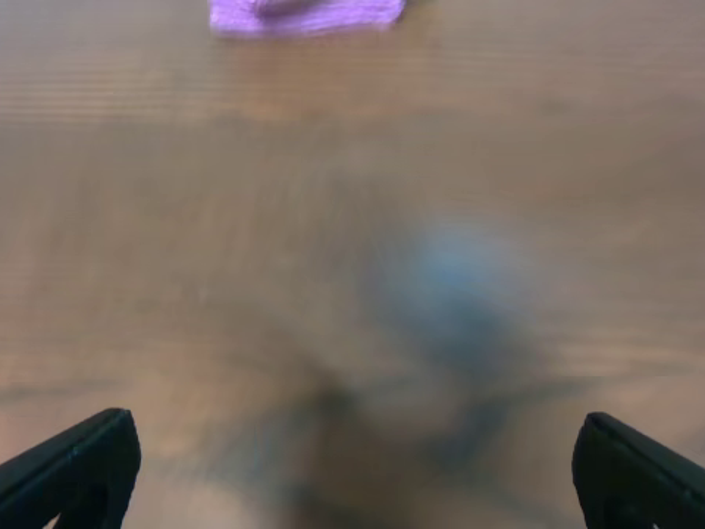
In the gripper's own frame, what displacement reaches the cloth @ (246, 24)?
Left: 3.2 inches, up: 3.1 inches, forward: 13.1 inches.
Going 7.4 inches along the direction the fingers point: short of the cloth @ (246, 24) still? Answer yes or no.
Yes.
